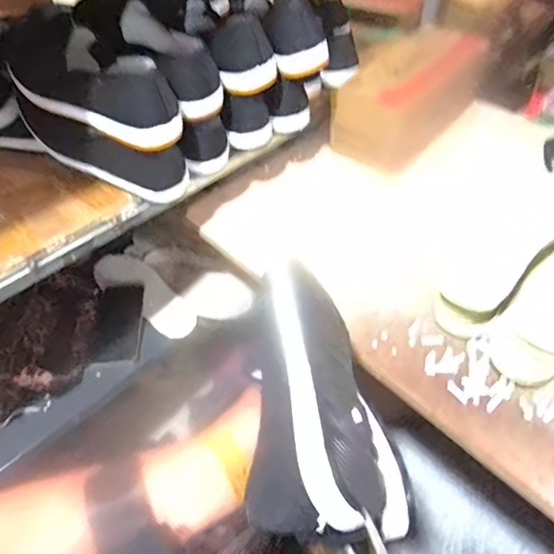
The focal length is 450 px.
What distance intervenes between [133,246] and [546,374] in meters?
0.754

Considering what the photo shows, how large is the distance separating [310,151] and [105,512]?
0.663 m

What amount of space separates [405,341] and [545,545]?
665 mm

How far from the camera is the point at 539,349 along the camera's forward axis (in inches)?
19.68

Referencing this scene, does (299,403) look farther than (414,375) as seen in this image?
No

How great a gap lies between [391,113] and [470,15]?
45.6 cm

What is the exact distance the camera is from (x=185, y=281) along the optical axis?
900 mm

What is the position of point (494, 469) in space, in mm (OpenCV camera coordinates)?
(210, 186, 439)

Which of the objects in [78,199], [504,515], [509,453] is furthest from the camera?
[504,515]

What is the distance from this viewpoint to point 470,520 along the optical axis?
2.983 ft

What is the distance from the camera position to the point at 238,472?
29.9cm

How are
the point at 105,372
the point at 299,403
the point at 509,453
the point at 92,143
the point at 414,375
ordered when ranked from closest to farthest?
the point at 299,403 < the point at 509,453 < the point at 414,375 < the point at 92,143 < the point at 105,372

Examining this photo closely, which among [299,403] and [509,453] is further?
[509,453]

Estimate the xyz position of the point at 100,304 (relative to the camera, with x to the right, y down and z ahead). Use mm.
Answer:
(-322, 50, 826)

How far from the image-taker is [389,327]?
0.540 meters

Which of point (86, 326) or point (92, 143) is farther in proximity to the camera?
point (86, 326)

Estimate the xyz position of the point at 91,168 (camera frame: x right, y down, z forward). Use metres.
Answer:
(-0.247, -0.145, 0.602)

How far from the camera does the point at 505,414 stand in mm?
463

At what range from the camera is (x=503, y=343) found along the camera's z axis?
20.07 inches

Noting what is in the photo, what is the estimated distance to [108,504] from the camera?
0.280 metres

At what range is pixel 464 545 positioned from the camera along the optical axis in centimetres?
87.2

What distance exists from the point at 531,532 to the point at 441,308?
0.641 m

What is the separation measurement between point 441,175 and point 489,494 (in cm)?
67.2
